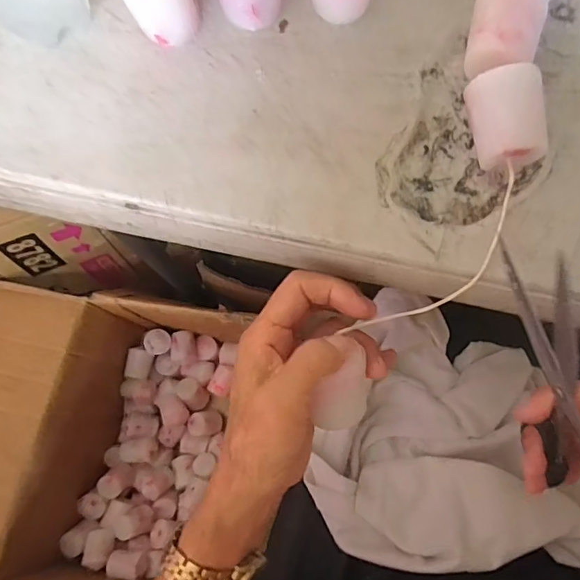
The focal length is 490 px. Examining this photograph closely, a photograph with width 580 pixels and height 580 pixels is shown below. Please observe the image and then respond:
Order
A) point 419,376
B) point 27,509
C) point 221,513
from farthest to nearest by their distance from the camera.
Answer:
point 27,509
point 419,376
point 221,513

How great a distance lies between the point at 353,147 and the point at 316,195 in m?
0.03

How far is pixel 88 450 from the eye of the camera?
2.442 feet

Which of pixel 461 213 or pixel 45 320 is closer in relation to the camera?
pixel 461 213

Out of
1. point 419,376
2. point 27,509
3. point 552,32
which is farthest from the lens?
point 27,509

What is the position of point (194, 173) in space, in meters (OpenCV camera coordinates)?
(-0.049, -0.061, 0.273)

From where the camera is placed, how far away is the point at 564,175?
0.816ft

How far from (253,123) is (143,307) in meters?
0.47

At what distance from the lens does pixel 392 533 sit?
0.33 meters

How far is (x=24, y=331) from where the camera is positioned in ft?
2.20

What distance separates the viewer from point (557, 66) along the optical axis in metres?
0.27

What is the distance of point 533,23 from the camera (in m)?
0.25

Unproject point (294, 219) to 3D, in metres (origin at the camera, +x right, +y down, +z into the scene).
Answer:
(0.004, -0.037, 0.261)

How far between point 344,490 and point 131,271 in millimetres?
542

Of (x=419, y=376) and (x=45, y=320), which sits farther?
(x=45, y=320)

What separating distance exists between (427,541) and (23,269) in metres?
0.62

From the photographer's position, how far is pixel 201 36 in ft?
0.97

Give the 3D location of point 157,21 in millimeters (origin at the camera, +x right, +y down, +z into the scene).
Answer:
(-68, -141, 277)

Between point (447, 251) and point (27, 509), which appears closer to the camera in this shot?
point (447, 251)

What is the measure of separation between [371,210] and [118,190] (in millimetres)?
135

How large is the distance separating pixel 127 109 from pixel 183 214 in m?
0.07

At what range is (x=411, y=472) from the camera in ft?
1.14

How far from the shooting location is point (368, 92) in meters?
0.28
